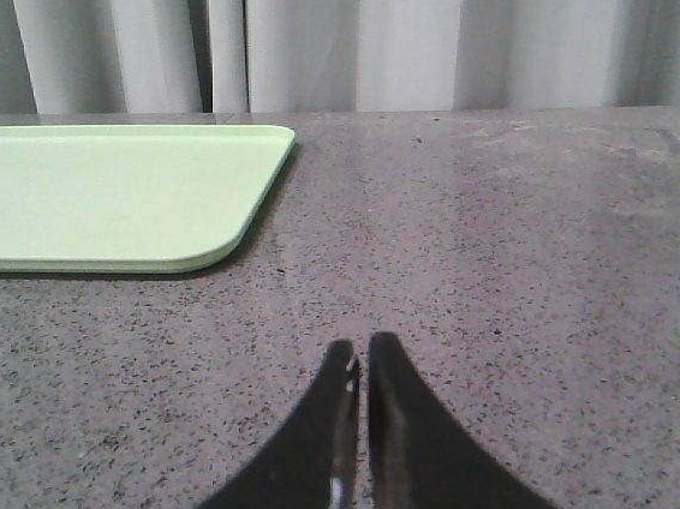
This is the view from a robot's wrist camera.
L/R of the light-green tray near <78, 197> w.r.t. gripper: left
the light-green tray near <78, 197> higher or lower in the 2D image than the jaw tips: higher
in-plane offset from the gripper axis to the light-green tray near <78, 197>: left: 208 mm, down: 65 mm
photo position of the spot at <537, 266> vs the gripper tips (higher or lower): higher
